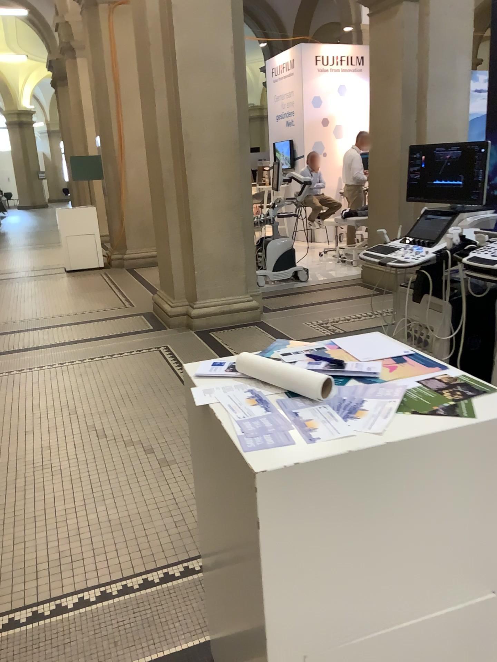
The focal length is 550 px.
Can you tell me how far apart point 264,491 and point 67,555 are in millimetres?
1657

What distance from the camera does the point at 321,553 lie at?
1.02m

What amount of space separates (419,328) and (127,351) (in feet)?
8.20

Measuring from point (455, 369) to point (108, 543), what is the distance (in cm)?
169

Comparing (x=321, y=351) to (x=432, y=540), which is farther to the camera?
(x=321, y=351)

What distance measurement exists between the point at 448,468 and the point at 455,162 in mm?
2561

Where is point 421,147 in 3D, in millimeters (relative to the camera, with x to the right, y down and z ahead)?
(1049, -1106, 3363)

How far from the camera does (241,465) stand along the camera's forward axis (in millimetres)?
977

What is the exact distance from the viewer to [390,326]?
3840 millimetres

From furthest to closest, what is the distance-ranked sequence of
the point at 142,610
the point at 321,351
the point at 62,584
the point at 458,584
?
the point at 62,584
the point at 142,610
the point at 321,351
the point at 458,584

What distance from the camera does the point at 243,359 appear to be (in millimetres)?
1342

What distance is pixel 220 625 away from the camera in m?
1.49

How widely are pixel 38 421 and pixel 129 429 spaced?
25.0 inches

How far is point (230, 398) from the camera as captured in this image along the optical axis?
49.0 inches

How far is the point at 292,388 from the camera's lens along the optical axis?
48.1 inches

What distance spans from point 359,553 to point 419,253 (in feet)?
7.98

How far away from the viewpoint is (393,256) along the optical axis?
10.6 feet

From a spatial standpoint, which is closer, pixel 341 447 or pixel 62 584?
pixel 341 447

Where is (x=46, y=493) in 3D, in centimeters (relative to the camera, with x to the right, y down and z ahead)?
(-100, 81, 272)

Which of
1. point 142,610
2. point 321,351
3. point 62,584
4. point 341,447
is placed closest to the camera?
point 341,447

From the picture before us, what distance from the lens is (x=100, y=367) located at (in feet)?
14.6

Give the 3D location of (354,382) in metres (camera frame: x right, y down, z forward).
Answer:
(0.24, 0.12, 1.27)
